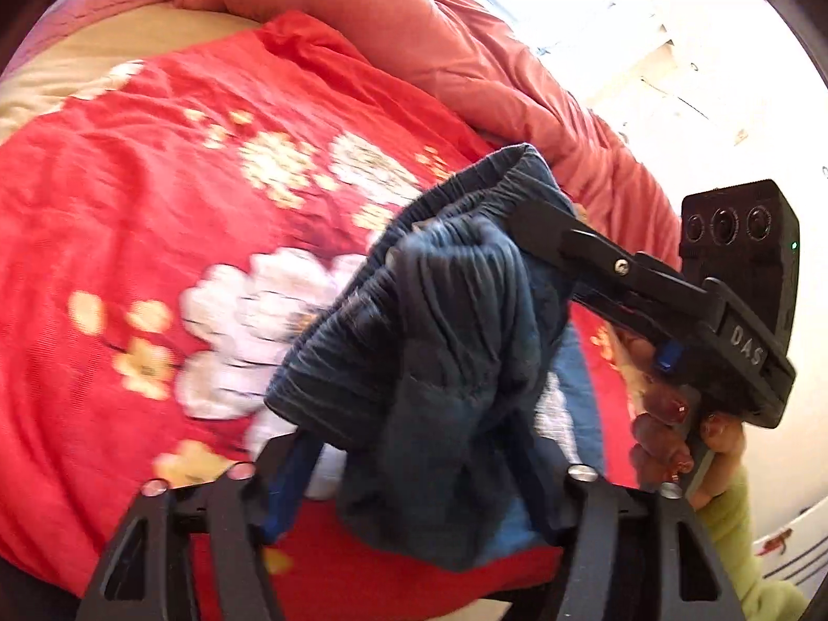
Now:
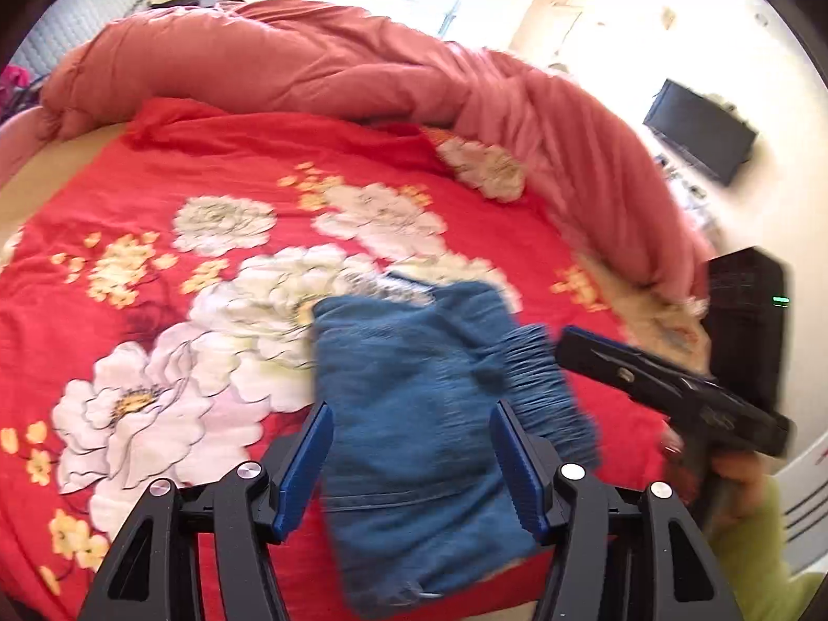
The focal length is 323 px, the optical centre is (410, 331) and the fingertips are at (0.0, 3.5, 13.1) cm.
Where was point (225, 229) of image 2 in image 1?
[380, 179]
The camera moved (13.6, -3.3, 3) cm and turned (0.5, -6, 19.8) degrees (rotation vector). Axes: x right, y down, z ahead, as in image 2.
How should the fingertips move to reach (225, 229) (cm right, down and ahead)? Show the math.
Same point in image 1: (380, 179)
Lens distortion: too large to triangulate
Depth by eye ≈ 27.0 cm
Right of the camera ≈ -18.2 cm
Down from the camera ≈ -10.1 cm
From the fingertips = (right, down, depth) - fingertips = (-18.2, -10.1, 27.0) - (0.0, 3.5, 13.1) = (-18.2, -13.6, 13.9) cm
Between the fingers? no
